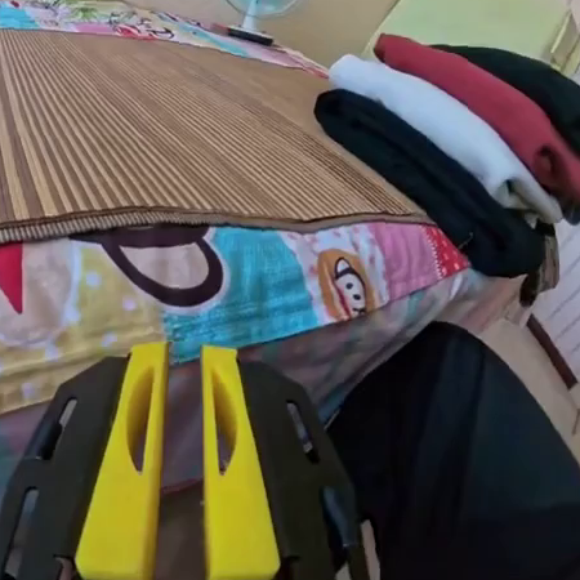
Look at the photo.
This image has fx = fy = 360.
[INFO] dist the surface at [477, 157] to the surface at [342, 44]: 247.5 cm
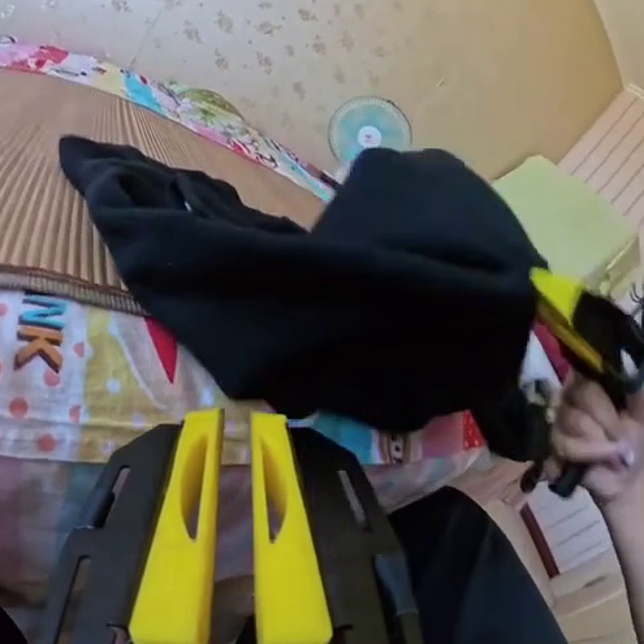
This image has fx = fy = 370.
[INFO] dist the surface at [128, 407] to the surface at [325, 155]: 234.8 cm
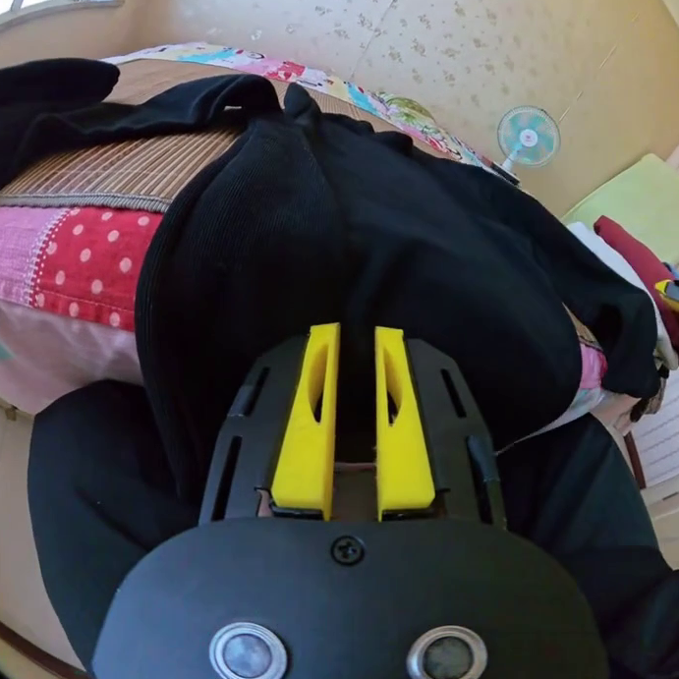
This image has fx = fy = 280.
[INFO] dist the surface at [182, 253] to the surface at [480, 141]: 232.9 cm
